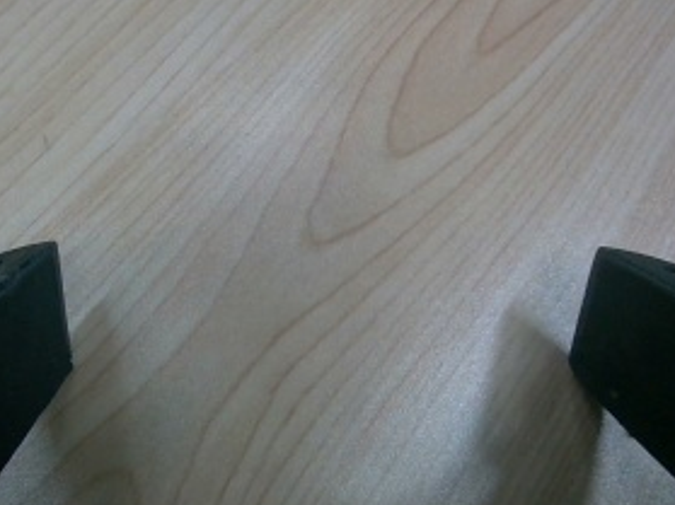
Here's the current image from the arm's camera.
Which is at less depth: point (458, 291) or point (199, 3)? point (458, 291)
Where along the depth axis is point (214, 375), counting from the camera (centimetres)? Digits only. 9.4
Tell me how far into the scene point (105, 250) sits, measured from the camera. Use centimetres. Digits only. 10.1
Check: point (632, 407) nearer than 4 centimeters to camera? nope
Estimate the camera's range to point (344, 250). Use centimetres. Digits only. 10.7
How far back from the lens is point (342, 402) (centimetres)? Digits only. 9.5
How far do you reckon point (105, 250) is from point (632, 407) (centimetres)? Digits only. 9.4
